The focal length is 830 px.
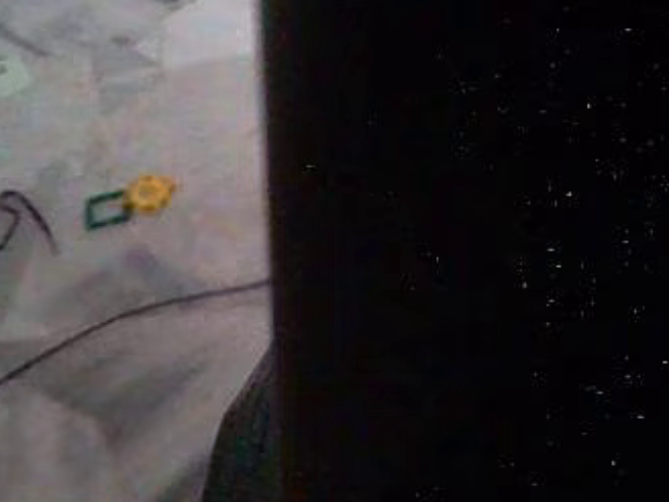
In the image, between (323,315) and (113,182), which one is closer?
(323,315)

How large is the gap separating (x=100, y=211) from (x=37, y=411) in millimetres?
347

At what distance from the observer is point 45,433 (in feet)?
3.461

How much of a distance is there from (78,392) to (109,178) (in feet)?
1.321

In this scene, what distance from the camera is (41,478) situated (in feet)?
3.328

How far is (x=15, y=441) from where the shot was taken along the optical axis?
105.3 centimetres

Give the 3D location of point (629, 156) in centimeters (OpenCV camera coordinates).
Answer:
(1.8, -0.6, 5.0)

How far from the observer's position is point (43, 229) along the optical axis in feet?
4.261

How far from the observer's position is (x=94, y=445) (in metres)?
1.032

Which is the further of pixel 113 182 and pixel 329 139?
pixel 113 182

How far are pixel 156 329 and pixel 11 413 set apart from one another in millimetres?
201

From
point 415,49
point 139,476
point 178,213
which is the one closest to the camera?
point 415,49

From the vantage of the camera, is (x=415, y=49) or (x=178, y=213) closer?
(x=415, y=49)

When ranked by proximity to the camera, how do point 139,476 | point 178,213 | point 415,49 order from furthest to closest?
point 178,213 > point 139,476 > point 415,49

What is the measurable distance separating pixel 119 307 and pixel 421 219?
115.9 cm

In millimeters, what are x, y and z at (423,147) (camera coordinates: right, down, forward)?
(5, -6, 50)

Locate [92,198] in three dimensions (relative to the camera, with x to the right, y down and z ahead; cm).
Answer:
(-38.1, -8.3, 132.8)

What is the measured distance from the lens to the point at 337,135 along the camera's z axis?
4.9cm

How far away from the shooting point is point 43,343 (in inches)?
45.23

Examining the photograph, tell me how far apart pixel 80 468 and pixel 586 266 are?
104.2 cm

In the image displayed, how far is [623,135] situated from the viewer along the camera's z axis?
50 mm

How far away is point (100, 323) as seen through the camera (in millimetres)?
1154

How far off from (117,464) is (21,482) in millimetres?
114
